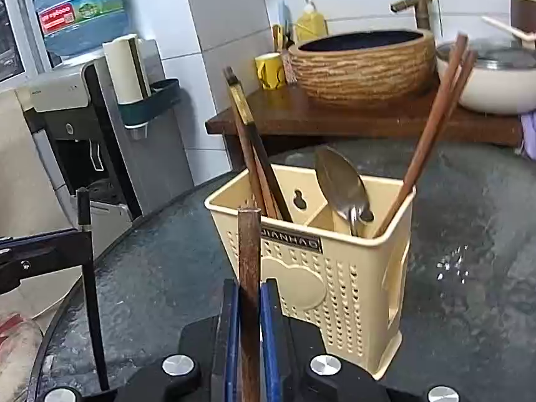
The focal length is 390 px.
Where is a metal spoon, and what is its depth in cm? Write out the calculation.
Location: (344, 181)
Endpoints: (322, 146), (360, 223)
Span in the image = sqrt((360 - 322)^2 + (223 - 146)^2) = 86 px
Actual span: about 6.6 cm
Depth = focal length * actual span / span in the image = 390 * 6.6 / 86 = 29.9 cm
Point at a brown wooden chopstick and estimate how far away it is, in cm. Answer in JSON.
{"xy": [249, 350], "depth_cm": 11.6}
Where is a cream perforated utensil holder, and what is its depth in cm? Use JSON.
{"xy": [326, 263], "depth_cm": 24.2}
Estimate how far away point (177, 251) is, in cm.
53.2
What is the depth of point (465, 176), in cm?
53.1
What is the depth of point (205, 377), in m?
0.08
